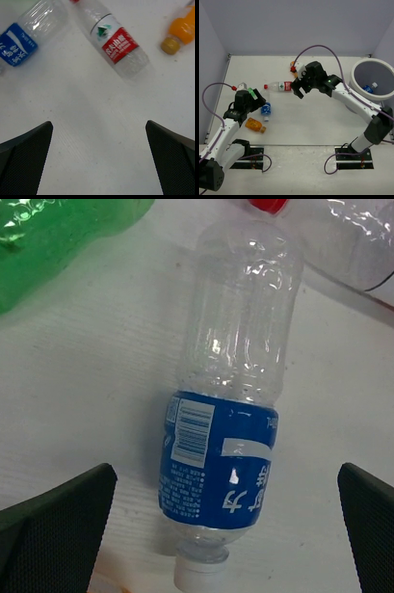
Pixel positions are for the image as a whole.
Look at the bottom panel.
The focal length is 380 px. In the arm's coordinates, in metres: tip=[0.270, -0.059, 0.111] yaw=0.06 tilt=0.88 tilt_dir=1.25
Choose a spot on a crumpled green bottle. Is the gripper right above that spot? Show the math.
Crumpled green bottle: pixel (15, 244)
Going straight down, the gripper lands at: (183, 471)
Offset right in the image ≈ -0.076 m
Offset up in the image ≈ 0.107 m
Image right, in the arm's axes = (cos(yaw), sin(yaw)) = (cos(0.06), sin(0.06)) = (0.998, 0.060)
Image up, in the arm's axes = (-sin(yaw), cos(yaw)) = (-0.060, 0.998)
Move = offset right * image right + offset up * image up = -0.076 * (0.998, 0.060) + 0.107 * (-0.060, 0.998) = (-0.082, 0.102) m
Goal = tip + move = (0.270, -0.059) + (-0.082, 0.102) = (0.188, 0.043) m
Distance to move = sqrt((-0.082)^2 + 0.102^2) = 0.131 m
Lined up (within 0.02 m)? 0.131 >= 0.02, so no
